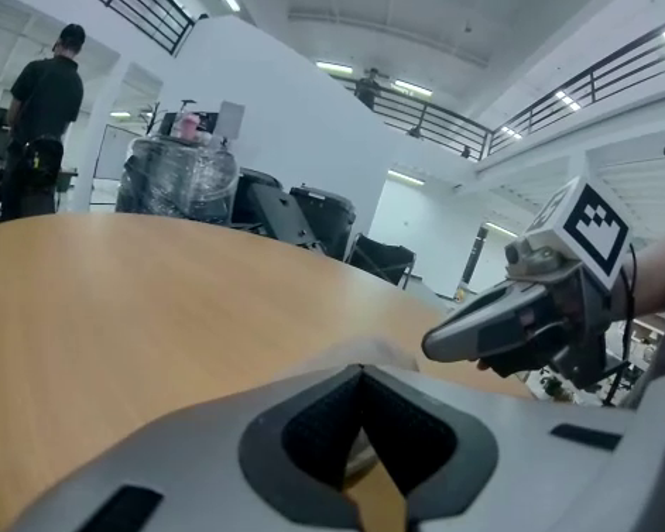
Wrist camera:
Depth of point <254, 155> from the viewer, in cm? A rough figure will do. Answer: Around 218 cm.
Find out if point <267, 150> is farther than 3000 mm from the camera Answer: No
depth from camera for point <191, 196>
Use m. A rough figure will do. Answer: Approximately 1.04 m.
